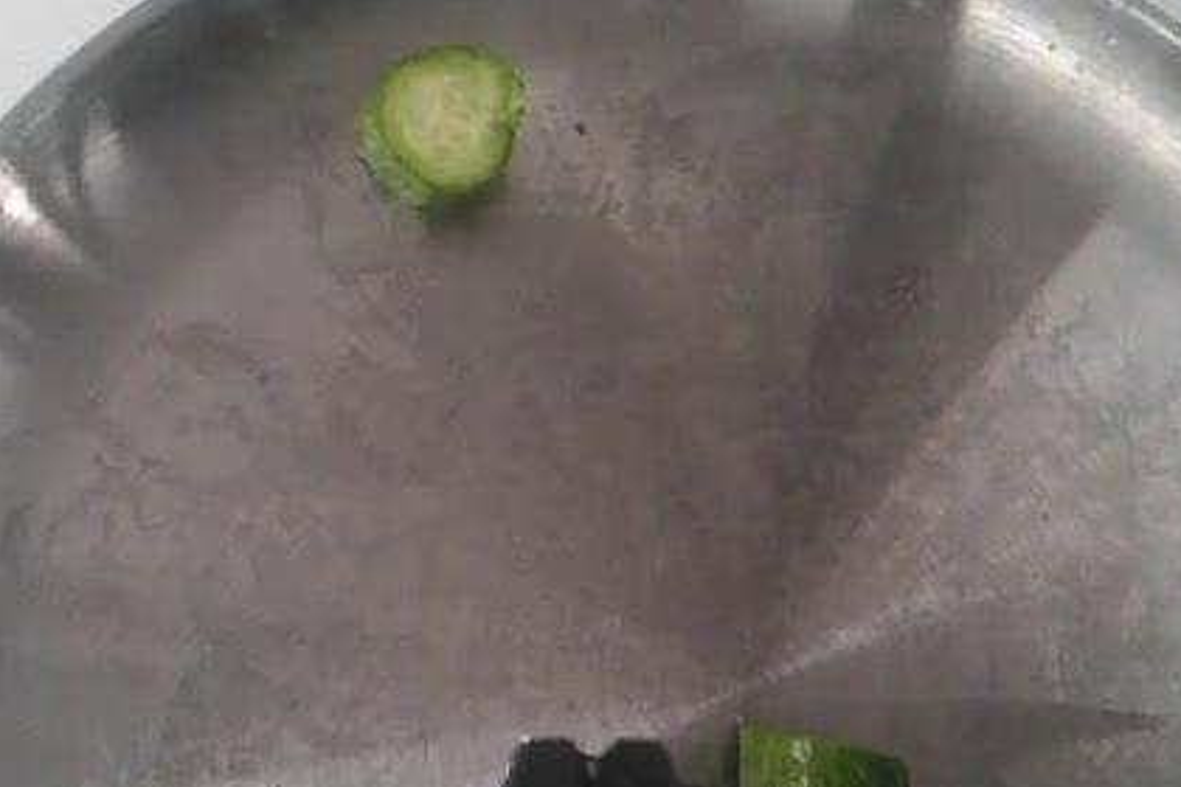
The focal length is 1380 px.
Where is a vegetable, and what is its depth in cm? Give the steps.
Pixel: (445, 113)
Opposite edges: (383, 184), (505, 62)
Span in pixels = √((505 − 383)² + (184 − 62)²) = 173 px
True span ≈ 2.6 cm
Depth = focal length × true span ÷ span in pixels = 1380 × 2.6 ÷ 173 = 20.7 cm
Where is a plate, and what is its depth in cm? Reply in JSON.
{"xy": [912, 369], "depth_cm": 21.7}
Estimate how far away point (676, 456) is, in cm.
20.7
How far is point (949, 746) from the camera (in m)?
0.20
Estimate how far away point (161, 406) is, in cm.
19.5
